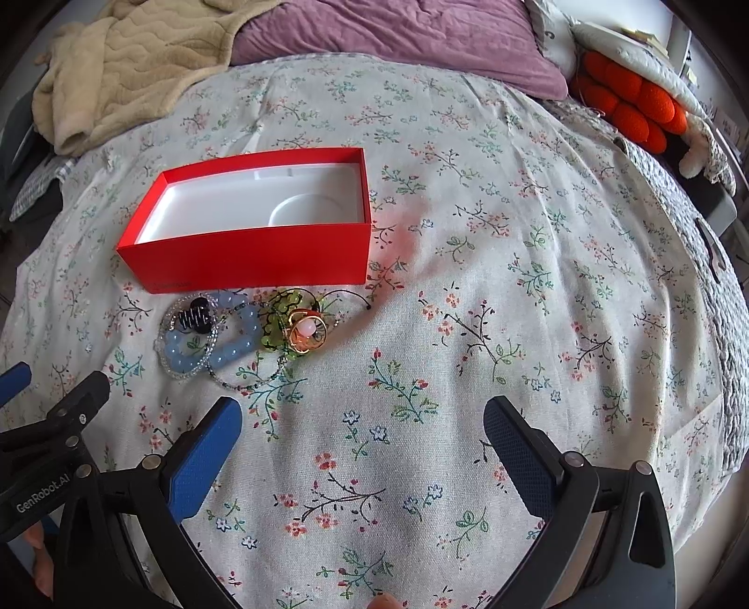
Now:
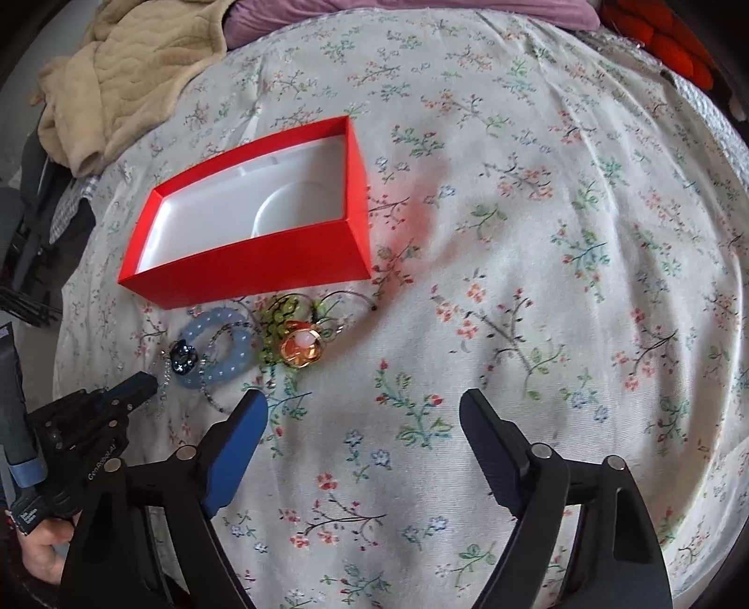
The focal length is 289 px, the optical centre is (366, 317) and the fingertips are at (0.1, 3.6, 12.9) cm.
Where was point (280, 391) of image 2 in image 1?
[275, 378]
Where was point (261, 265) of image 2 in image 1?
[270, 257]
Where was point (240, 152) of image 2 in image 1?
[256, 158]
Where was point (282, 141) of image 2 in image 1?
[300, 157]
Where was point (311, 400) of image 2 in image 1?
[306, 385]
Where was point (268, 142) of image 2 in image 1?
[285, 155]
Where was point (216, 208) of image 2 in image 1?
[227, 202]
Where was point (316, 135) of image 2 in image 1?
[331, 158]
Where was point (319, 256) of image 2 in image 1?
[330, 254]
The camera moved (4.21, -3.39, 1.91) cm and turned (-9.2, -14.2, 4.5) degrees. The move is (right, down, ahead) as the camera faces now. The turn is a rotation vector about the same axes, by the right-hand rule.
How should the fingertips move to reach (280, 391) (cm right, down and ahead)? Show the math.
Same point in image 1: (275, 378)
Lens distortion: small
Without the rotation = (275, 378) rotated by (9.2, 14.2, -4.5) degrees = (354, 333)
Parallax in x = 354 - 280 = 74 px
Pixels from centre = 354 - 366 = -12 px
Depth = (focal length * move right - pixels from centre * move ahead) / parallax = (289 * 4.21 - (-12) * 1.91) / 74 = (1216.69 - (-22.92)) / 74 = 1239.61 / 74 = 16.8 cm
Right of the camera ~ -5.3 cm
Down from the camera ~ 4.5 cm
Offset = (right, down, depth) - fingertips = (-5.3, 4.5, 16.8) - (0.1, 3.6, 12.9) = (-5.4, 0.9, 3.9) cm
Between the fingers? no
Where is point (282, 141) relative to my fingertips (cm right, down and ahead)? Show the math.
Same point in image 1: (300, 157)
Lens distortion: significant, but it mostly cancels in the depth
Without the rotation = (300, 157) rotated by (9.2, 14.2, -4.5) degrees = (355, 100)
Parallax in x = 355 - 282 = 73 px
Pixels from centre = 355 - 366 = -11 px
Depth = (focal length * move right - pixels from centre * move ahead) / parallax = (289 * 4.21 - (-11) * 1.91) / 73 = (1216.69 - (-21.01)) / 73 = 1237.7 / 73 = 17.0 cm
Right of the camera ~ -6.0 cm
Down from the camera ~ -12.4 cm
Offset = (right, down, depth) - fingertips = (-6.0, -12.4, 17.0) - (0.1, 3.6, 12.9) = (-6.1, -16.0, 4.1) cm
Between the fingers? no
